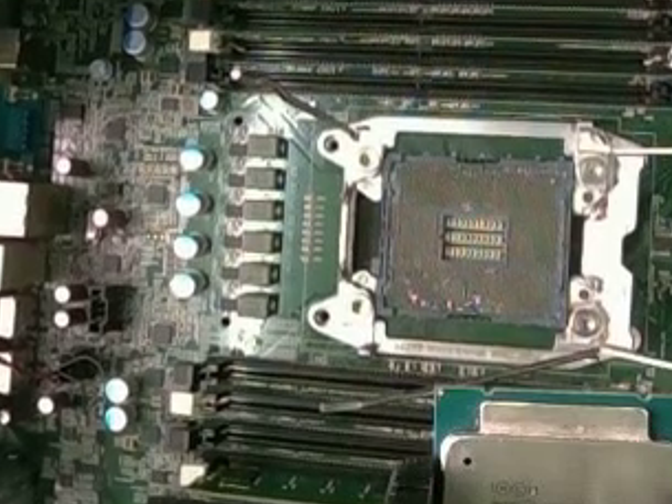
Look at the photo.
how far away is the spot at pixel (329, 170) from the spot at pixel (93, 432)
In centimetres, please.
11.2cm.
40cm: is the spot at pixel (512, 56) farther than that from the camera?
No.
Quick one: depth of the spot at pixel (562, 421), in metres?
0.150m.
